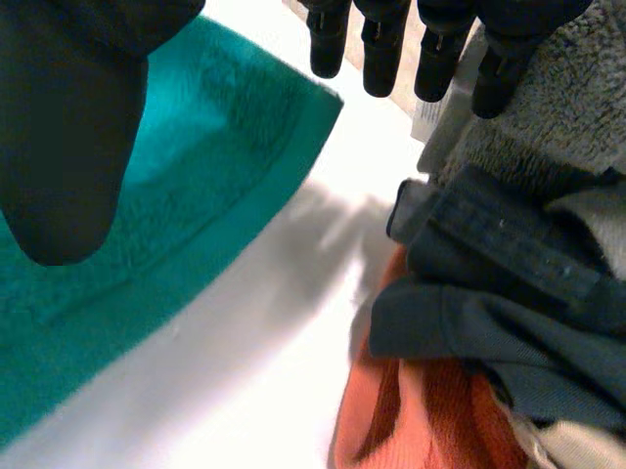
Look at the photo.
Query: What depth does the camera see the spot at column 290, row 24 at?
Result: 51.7 centimeters from the camera.
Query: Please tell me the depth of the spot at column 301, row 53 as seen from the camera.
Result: Around 50.2 centimeters.
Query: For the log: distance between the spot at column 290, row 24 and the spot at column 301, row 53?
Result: Approximately 5.1 centimeters.
